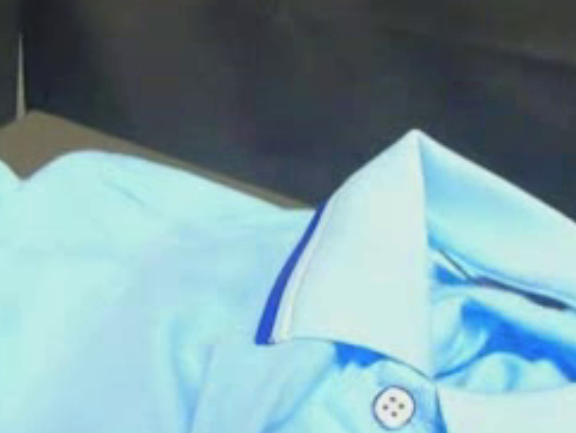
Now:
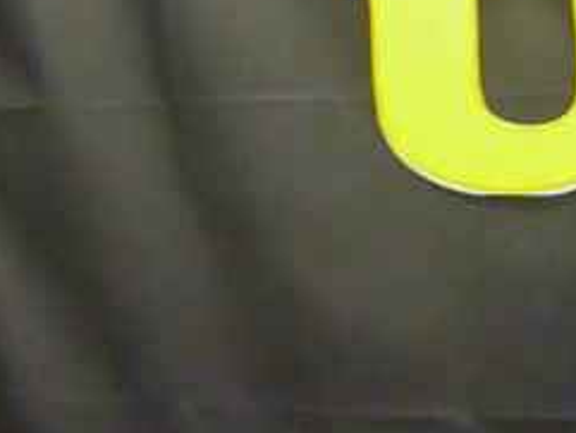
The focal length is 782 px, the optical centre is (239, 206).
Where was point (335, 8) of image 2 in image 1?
out of view
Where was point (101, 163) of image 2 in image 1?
out of view
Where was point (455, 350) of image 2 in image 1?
out of view
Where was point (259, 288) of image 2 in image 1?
out of view
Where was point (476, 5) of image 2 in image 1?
out of view
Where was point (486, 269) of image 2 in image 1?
out of view
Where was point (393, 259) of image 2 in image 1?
out of view
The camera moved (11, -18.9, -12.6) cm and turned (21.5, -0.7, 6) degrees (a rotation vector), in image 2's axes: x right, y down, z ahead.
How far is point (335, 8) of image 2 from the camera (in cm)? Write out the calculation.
Match in image 1: out of view, so can't triangulate
Depth by eye ≈ 82.4 cm
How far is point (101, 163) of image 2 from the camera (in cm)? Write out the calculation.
Match in image 1: out of view, so can't triangulate
Depth by eye ≈ 86.3 cm
